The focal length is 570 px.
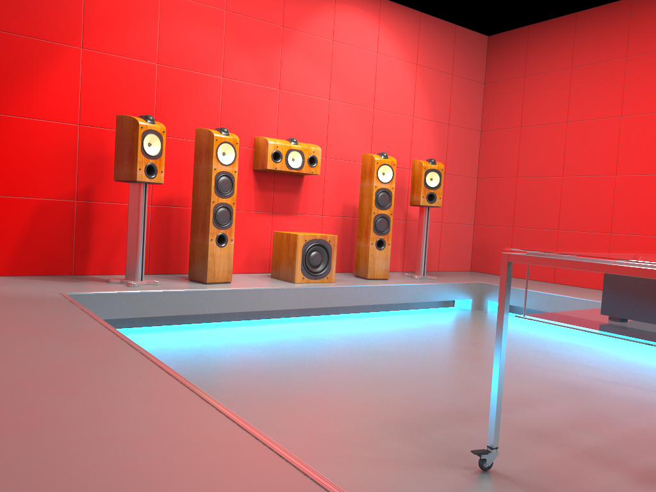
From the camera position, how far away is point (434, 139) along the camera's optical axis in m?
5.66

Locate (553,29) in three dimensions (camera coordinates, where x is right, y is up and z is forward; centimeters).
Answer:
(214, 205, 538)

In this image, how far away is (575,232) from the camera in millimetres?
5166

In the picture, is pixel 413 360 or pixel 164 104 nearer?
pixel 413 360

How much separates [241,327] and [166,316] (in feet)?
1.56

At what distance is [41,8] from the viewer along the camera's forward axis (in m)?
3.57

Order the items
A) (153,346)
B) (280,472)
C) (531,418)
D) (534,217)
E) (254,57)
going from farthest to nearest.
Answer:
(534,217), (254,57), (153,346), (531,418), (280,472)

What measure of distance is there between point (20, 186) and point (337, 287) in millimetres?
2190

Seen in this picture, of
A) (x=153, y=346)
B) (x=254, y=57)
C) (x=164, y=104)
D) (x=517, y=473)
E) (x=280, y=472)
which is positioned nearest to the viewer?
(x=280, y=472)

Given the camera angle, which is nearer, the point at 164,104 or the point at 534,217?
the point at 164,104

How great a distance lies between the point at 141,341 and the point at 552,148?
4.13m

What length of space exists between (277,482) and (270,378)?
1.53 m

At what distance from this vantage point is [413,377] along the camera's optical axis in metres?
2.74

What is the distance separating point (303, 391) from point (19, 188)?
2385 millimetres

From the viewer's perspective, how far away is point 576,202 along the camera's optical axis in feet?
16.9

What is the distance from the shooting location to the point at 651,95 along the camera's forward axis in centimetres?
465

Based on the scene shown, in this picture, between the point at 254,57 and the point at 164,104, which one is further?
the point at 254,57

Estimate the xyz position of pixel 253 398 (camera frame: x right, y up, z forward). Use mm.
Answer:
(-301, -616, 2291)

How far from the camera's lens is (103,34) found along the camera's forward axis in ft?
12.4

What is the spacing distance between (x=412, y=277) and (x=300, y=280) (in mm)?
1322

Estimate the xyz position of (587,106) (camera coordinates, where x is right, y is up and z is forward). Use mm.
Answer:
(2325, 1256, 5098)

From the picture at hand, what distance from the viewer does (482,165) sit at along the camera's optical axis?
6034 mm

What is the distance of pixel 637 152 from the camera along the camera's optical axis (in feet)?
15.5
